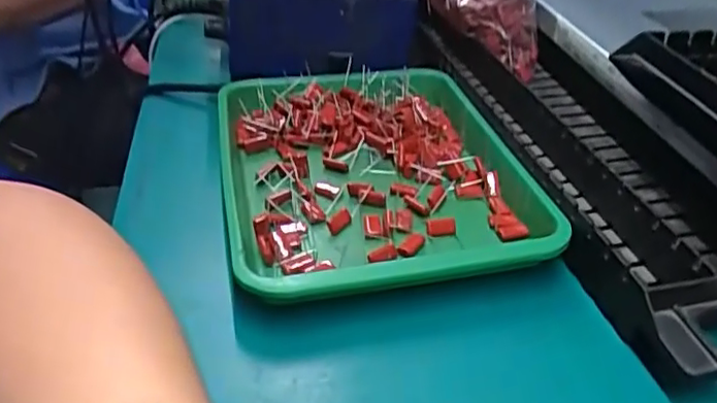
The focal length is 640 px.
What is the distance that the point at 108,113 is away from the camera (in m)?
0.821

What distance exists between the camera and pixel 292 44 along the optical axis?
0.518m

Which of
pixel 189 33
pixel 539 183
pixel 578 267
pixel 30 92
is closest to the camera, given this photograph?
pixel 578 267

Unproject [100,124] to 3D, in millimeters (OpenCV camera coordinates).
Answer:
(-334, -101, 836)

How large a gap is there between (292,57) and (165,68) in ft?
0.555

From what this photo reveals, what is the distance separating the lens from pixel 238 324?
28.6 centimetres

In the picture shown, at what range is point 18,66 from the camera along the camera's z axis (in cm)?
84.4

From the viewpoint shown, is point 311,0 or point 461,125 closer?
point 461,125

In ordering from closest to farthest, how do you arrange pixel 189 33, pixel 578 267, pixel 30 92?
1. pixel 578 267
2. pixel 189 33
3. pixel 30 92

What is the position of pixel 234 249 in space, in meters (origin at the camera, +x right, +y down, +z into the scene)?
(-0.056, 0.022, 0.290)

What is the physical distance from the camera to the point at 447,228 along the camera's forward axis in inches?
13.50

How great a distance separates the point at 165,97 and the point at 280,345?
0.849 ft

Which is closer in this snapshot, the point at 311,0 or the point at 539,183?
the point at 539,183

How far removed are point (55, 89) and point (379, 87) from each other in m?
0.608

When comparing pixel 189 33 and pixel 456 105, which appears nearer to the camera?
pixel 456 105

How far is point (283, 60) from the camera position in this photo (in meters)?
0.549

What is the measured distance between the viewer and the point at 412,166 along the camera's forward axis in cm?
38.4

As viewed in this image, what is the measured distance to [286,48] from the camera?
1.739 feet

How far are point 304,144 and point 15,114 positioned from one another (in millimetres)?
659

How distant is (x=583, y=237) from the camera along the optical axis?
30.9 cm

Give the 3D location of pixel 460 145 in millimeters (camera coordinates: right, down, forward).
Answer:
(68, -37, 418)

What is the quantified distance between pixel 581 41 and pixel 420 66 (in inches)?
4.66

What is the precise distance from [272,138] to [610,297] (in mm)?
224
